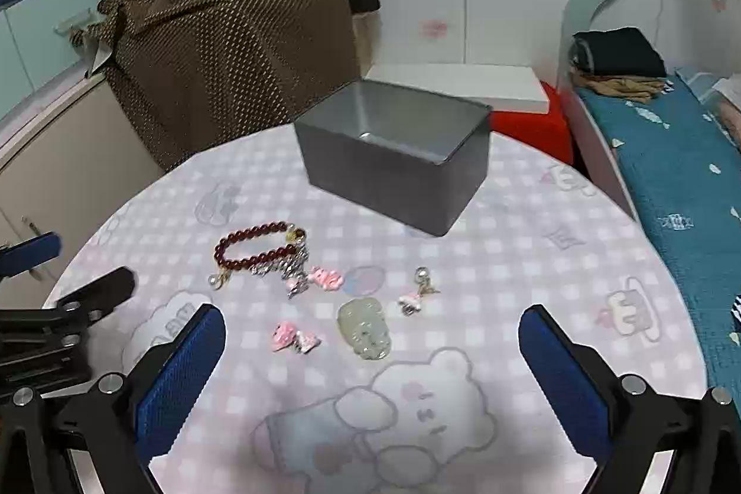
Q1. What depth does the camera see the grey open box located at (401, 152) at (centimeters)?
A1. 24.0 cm

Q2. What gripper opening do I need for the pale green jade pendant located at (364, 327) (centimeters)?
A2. 2.8 cm

